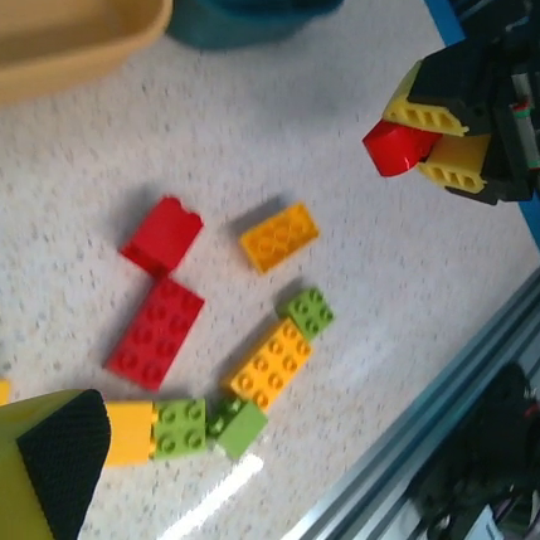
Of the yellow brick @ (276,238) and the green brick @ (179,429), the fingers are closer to the green brick.
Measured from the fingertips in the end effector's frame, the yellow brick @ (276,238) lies 4.4 cm left, 9.3 cm down and 25.4 cm forward.
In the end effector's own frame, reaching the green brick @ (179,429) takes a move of 9.2 cm left, 15.9 cm down and 13.5 cm forward.
